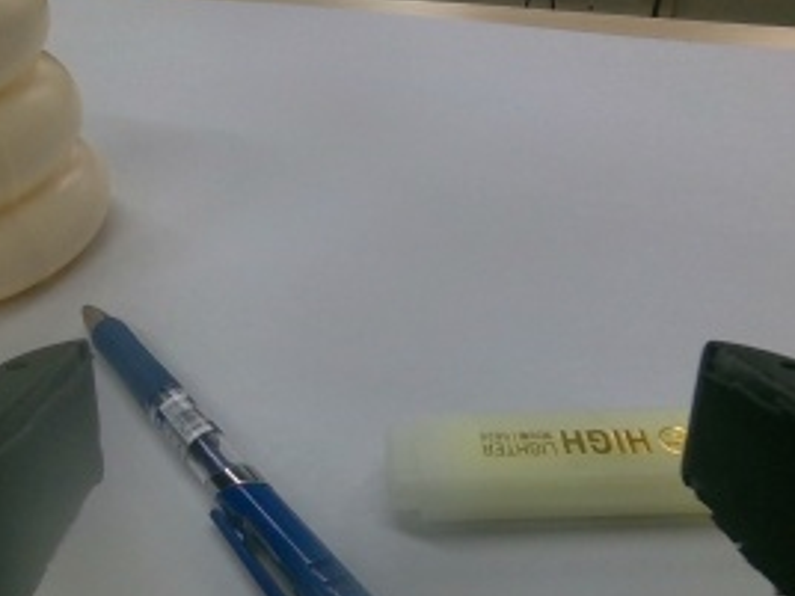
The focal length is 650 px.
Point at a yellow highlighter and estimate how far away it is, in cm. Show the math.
Location: (544, 467)
Edge pixels: (544, 416), (548, 517)
Apparent size = sqrt((548 - 544)^2 + (517 - 416)^2) = 101 px
True size: about 2.2 cm
Distance from the camera = focal length * true size / apparent size = 650 * 2.2 / 101 = 14.2 cm
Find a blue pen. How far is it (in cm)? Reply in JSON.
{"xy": [241, 496], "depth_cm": 14.3}
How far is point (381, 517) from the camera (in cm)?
14.7
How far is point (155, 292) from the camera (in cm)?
21.8
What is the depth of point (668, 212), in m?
0.23
